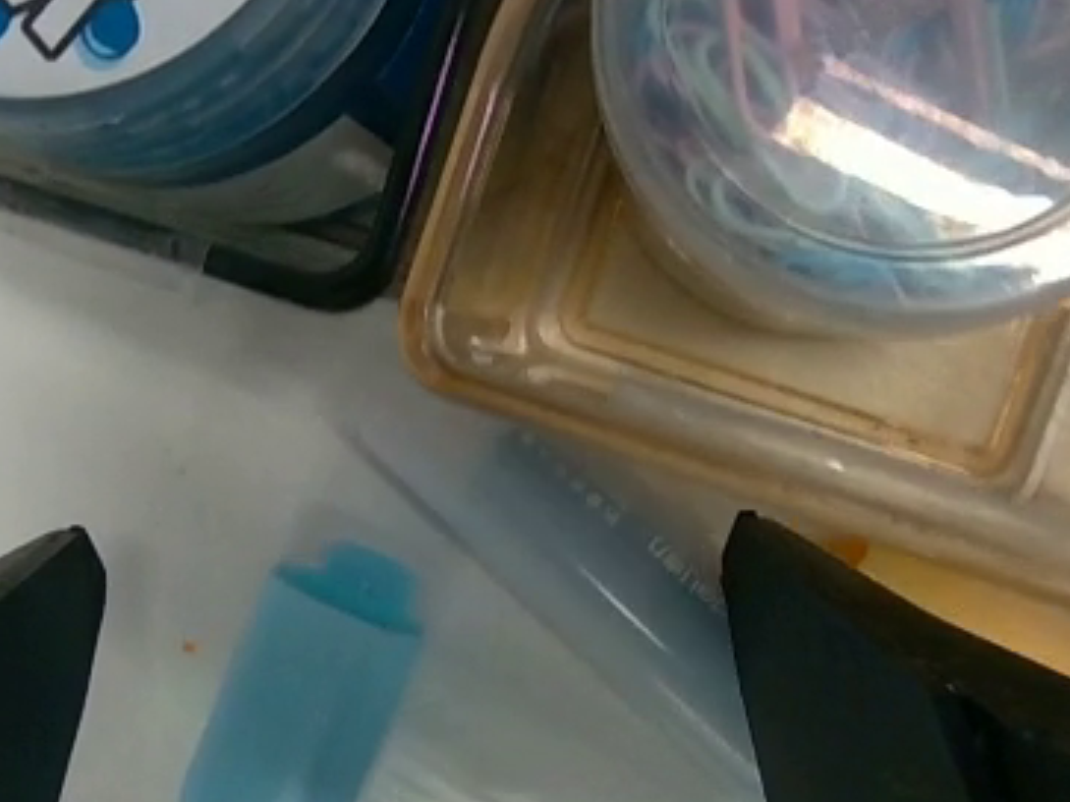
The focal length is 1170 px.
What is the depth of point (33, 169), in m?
0.111
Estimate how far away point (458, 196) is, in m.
0.107
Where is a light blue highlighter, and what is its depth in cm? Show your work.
Location: (310, 694)
Opposite edges: (228, 670), (384, 739)
Apparent size = √((384 − 228)² + (739 − 670)²) = 171 px
Physical size ≈ 2.4 cm
Depth = focal length × physical size / apparent size = 1170 × 2.4 / 171 = 16.4 cm
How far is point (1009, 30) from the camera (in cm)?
10.6
